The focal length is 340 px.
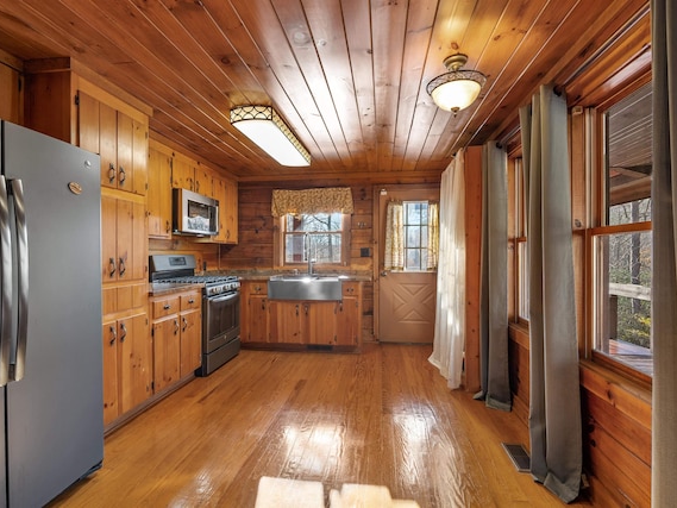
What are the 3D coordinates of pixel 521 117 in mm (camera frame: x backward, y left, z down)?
(-2117, -1136, -850)

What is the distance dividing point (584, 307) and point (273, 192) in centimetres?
384

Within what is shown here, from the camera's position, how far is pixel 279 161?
3.61 metres

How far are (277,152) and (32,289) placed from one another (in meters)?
2.22

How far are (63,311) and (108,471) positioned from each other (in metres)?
0.95

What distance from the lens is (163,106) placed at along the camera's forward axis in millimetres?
2481

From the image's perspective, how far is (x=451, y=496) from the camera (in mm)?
1672

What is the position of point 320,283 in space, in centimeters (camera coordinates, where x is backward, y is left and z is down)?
(-404, 21, 35)

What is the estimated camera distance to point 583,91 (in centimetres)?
172

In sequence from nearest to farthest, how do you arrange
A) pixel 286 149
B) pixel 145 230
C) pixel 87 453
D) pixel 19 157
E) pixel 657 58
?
pixel 657 58 → pixel 19 157 → pixel 87 453 → pixel 145 230 → pixel 286 149

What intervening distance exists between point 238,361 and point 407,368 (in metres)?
1.85

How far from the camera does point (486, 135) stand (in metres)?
3.09

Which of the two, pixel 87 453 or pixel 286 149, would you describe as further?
pixel 286 149

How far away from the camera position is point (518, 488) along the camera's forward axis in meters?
1.74

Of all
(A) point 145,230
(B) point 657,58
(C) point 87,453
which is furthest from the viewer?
(A) point 145,230

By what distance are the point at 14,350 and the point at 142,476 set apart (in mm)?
954

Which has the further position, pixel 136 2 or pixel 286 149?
pixel 286 149

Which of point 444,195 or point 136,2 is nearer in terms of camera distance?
point 136,2

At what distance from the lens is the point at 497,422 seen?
7.93 ft

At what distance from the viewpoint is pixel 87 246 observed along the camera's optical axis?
5.78ft

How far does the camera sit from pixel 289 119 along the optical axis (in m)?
2.67

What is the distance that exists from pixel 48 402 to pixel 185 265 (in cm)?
239

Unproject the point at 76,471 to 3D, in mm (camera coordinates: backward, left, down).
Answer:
(-1686, 1301, 1081)
